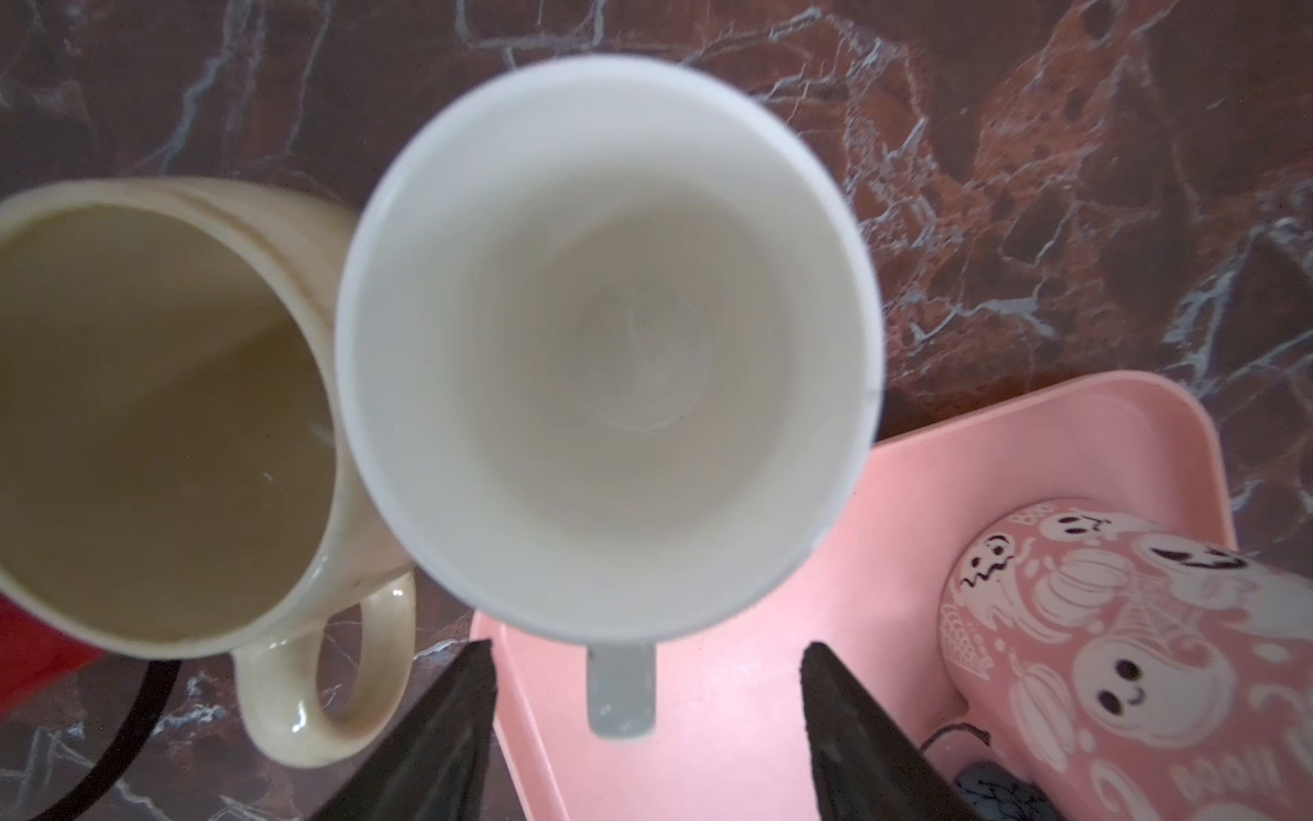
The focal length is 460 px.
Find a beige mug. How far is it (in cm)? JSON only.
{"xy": [193, 531], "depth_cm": 11.1}
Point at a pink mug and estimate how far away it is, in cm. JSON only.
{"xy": [1128, 651], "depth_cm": 11.3}
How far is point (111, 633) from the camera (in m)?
0.091
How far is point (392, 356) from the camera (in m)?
0.074
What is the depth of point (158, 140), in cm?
16.5
